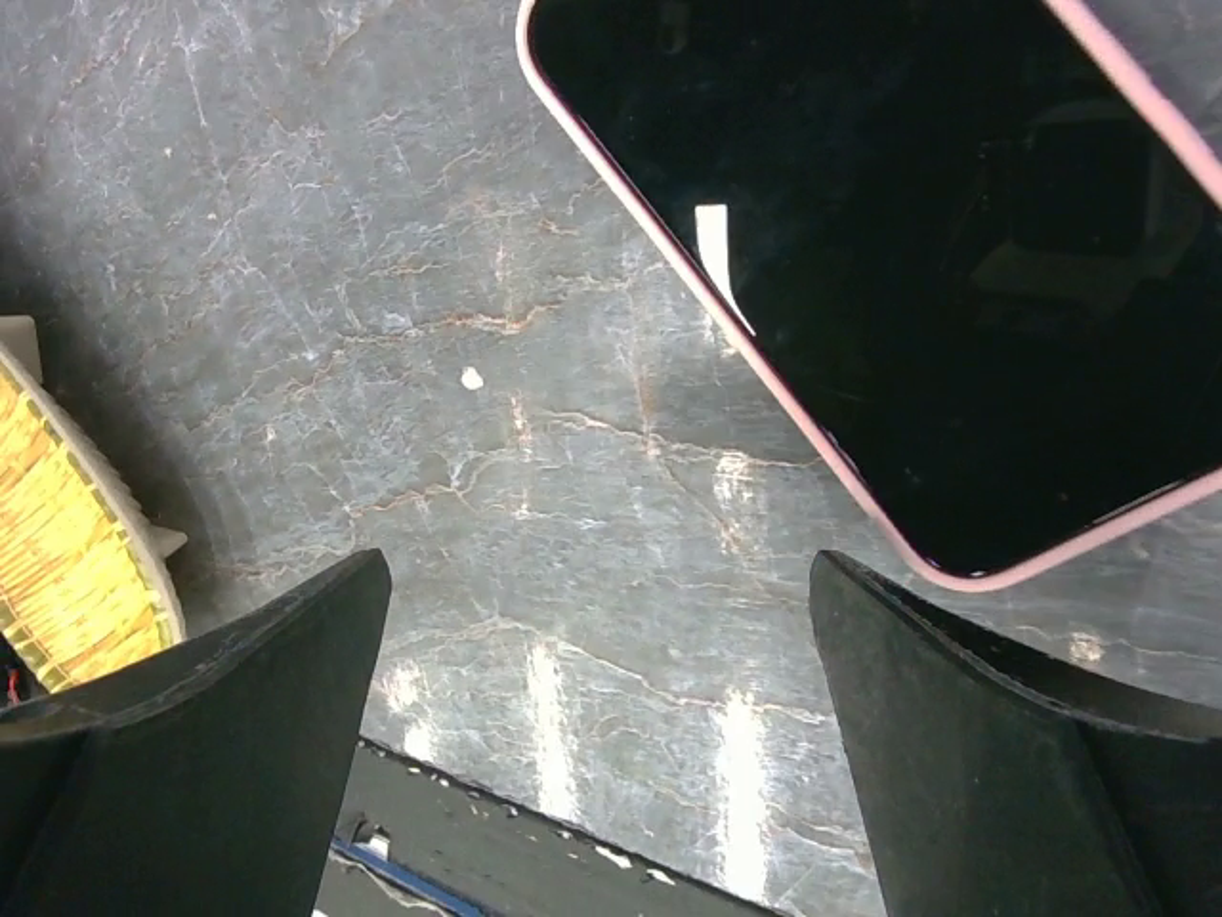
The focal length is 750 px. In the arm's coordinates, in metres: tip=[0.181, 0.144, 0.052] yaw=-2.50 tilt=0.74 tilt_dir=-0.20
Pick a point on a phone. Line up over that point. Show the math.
Phone: at (917, 249)
Spot straight below the gripper: (688, 494)
Error right in the picture ≈ 0.048 m
Error up in the picture ≈ 0.060 m
Picture right, in the arm's axes = (cos(yaw), sin(yaw)) = (cos(-2.50), sin(-2.50)) = (-0.801, -0.598)
Picture up, in the arm's axes = (-sin(yaw), cos(yaw)) = (0.598, -0.801)
Move = error right × picture right + error up × picture up = 0.048 × (-0.801, -0.598) + 0.060 × (0.598, -0.801) = (-0.003, -0.077) m
New position = tip + move = (0.181, 0.144) + (-0.003, -0.077) = (0.178, 0.067) m
Distance to move = √((-0.003)² + (-0.077)²) = 0.077 m
Lined up to begin with (within 0.02 m)? 0.077 ≥ 0.02, so no
